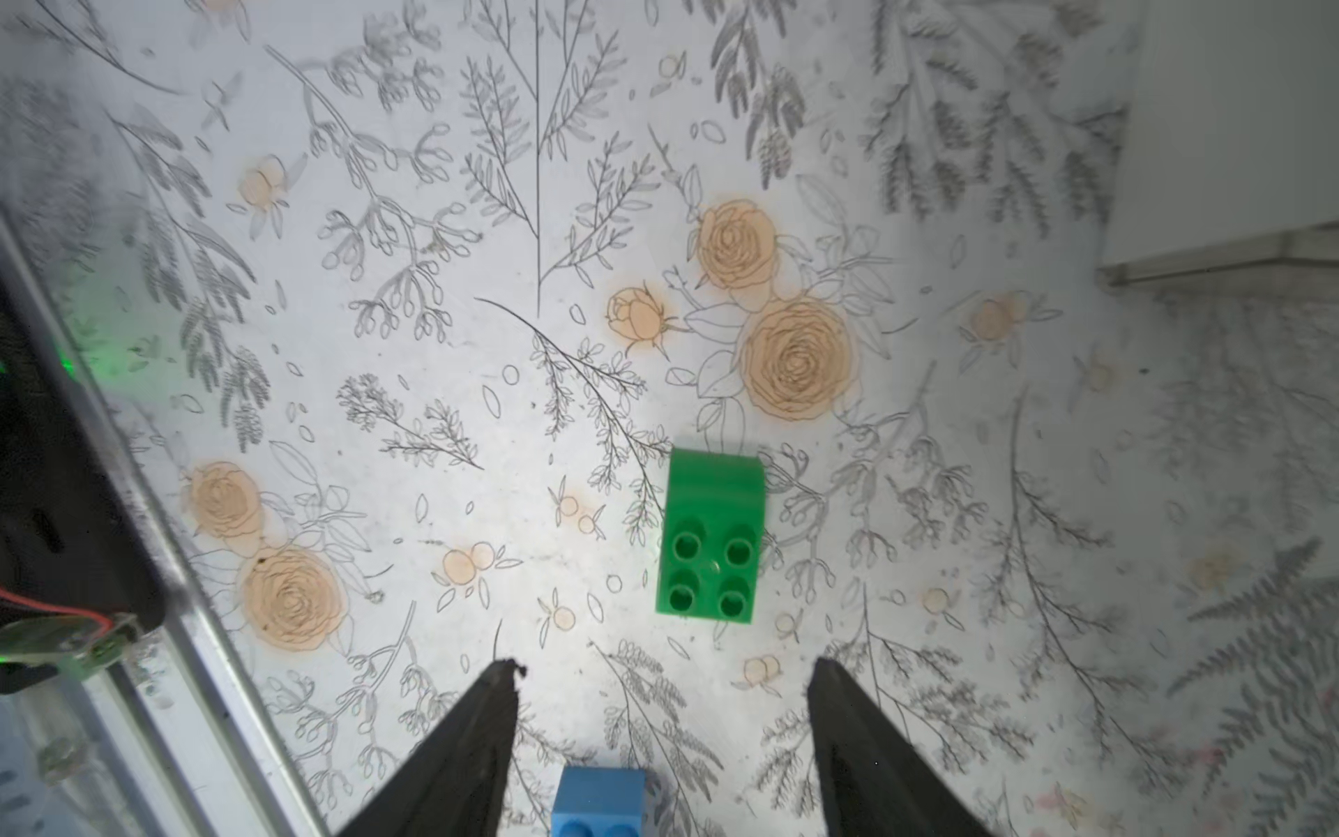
**Is the loose green brick at (713, 538) too wide to fit in a gripper that opens to 1.7 centimetres?**
Yes.

**For the blue brick at (599, 801) to reach the loose green brick at (713, 538), which vertical direction in the image does it need to move?**
Up.

